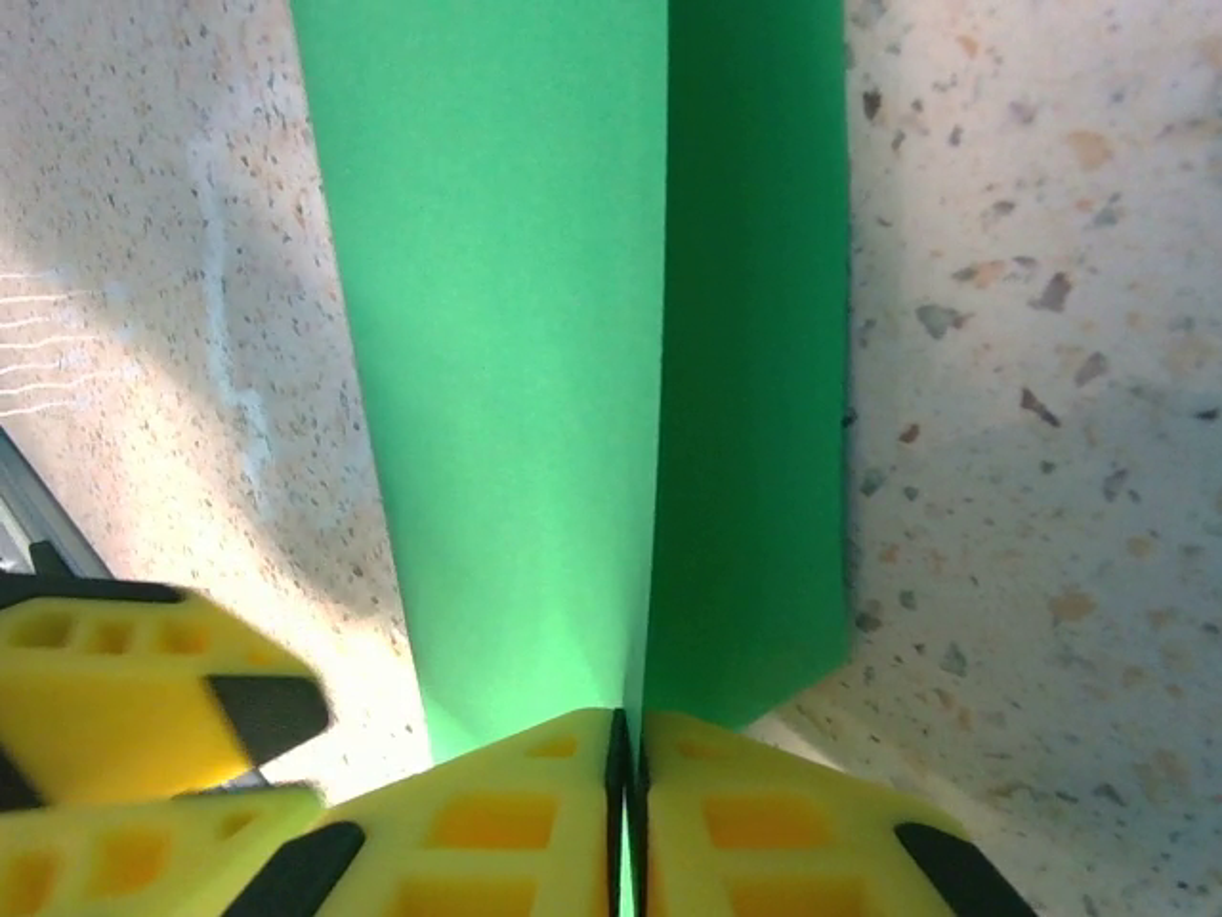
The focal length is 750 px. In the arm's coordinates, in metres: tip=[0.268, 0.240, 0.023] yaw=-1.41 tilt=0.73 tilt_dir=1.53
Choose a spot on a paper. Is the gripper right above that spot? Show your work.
Paper: pixel (518, 344)
Where the gripper would land: (658, 717)
Error right in the image ≈ -0.030 m
Error up in the image ≈ 0.045 m
Image right, in the arm's axes = (cos(yaw), sin(yaw)) = (cos(-1.41), sin(-1.41)) = (0.160, -0.987)
Image up, in the arm's axes = (-sin(yaw), cos(yaw)) = (0.987, 0.160)
Move = error right * image right + error up * image up = -0.030 * (0.160, -0.987) + 0.045 * (0.987, 0.160) = (0.040, 0.037) m
New position = tip + move = (0.268, 0.240) + (0.040, 0.037) = (0.308, 0.277) m
Length of the move = sqrt(0.040^2 + 0.037^2) = 0.054 m
Lined up (within 0.02 m)? 0.054 >= 0.02, so no
